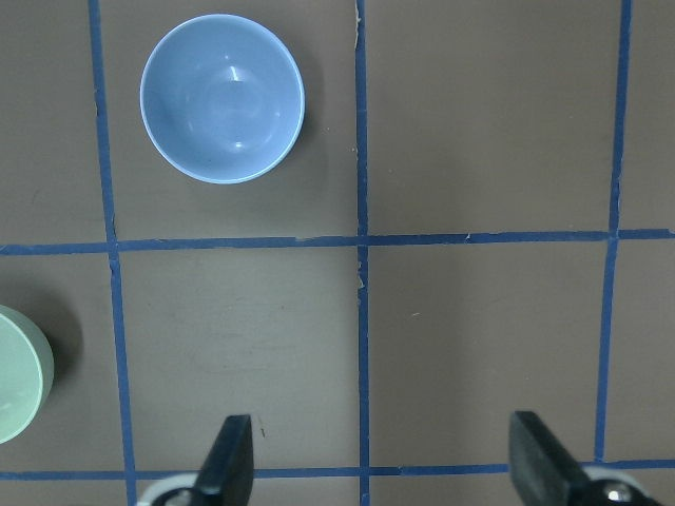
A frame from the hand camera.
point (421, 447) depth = 0.498 m
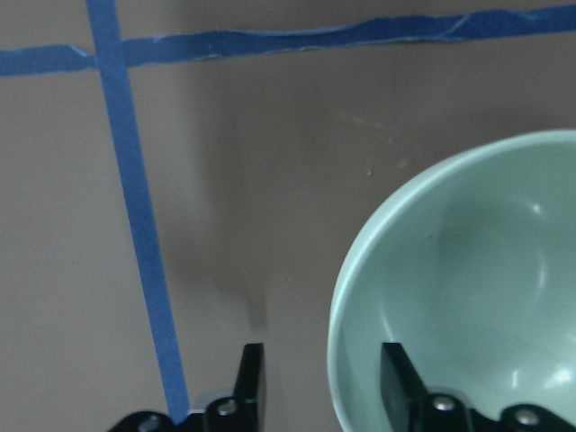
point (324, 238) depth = 0.176 m
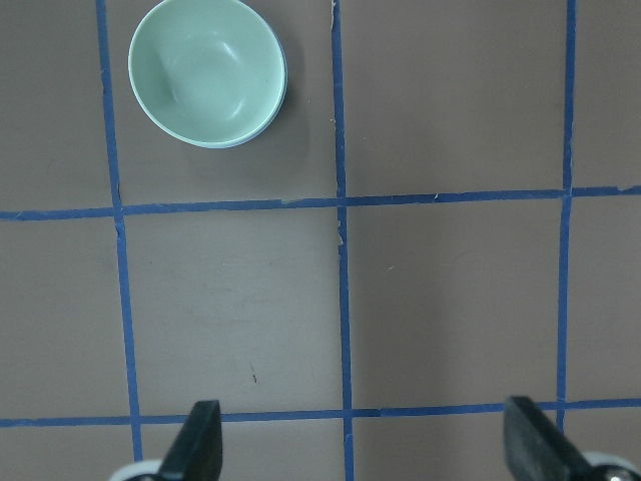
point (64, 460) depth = 0.533 m
